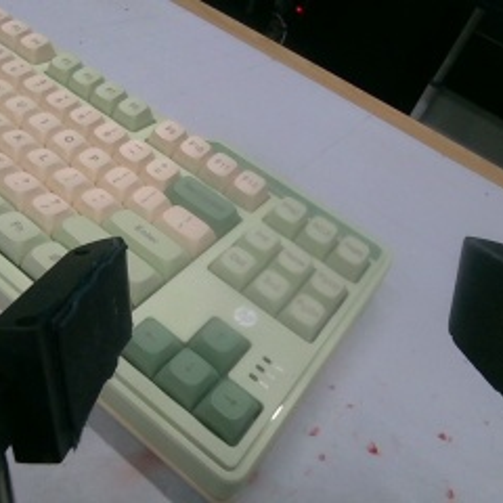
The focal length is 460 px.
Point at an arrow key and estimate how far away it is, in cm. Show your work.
Position in the image: (193, 367)
Opposite edges: (170, 361), (204, 395)
Apparent size = sqrt((204 - 170)^2 + (395 - 361)^2) = 48 px
Real size ≈ 1.7 cm
Distance from the camera = focal length * real size / apparent size = 460 * 1.7 / 48 = 16.3 cm
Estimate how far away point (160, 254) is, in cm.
19.8
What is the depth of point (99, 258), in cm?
8.9
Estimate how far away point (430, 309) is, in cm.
27.1
